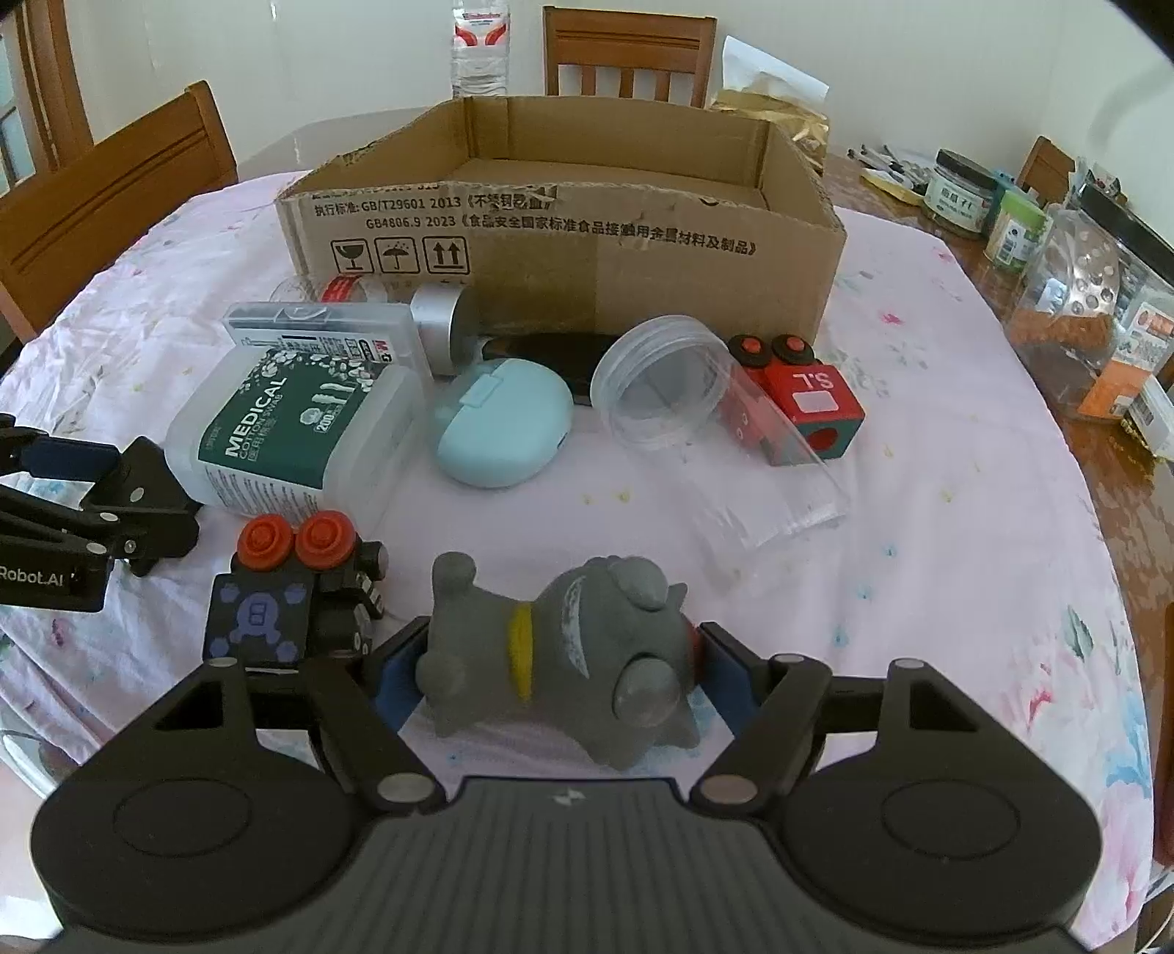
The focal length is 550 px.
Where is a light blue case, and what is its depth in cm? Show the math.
Location: (503, 419)
Opposite edges: (436, 423), (571, 423)
Span in the image = 571 − 436 = 135 px
Physical span ≈ 4.8 cm
Depth = focal length × physical span / span in the image = 550 × 4.8 / 135 = 19.6 cm
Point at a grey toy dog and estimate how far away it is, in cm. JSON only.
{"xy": [596, 660], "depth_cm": 11.1}
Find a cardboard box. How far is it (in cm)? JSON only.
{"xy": [585, 213], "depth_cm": 18.9}
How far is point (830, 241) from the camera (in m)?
0.174
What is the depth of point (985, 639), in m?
0.155
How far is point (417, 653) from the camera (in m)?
0.117
